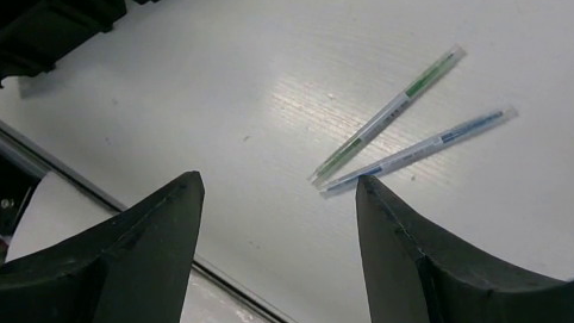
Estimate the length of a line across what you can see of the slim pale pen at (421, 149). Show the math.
True size ≈ 15.2 cm
Endpoints: (323, 194), (515, 108)
Apparent size = √((515 − 323)² + (194 − 108)²) = 210 px
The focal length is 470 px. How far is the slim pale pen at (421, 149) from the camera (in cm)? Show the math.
Depth = focal length × true size ÷ apparent size = 470 × 15.2 ÷ 210 = 34.0 cm
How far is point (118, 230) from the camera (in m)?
0.095
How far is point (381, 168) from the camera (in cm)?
35.1
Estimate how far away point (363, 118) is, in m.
0.367
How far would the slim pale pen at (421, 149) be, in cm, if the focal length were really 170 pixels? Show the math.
Depth = focal length × true size ÷ apparent size = 170 × 15.2 ÷ 210 = 12.3 cm
